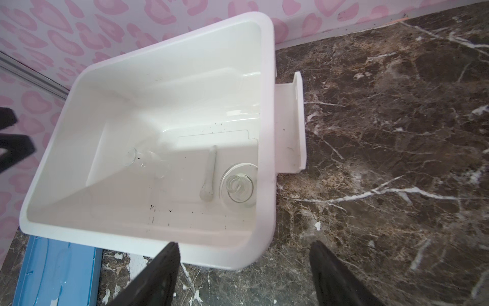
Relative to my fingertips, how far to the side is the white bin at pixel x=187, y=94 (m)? left 0.093 m
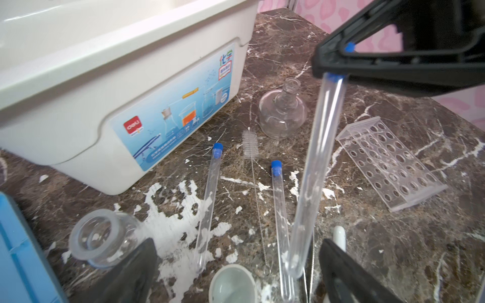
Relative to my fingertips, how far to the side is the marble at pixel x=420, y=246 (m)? right 0.250 m
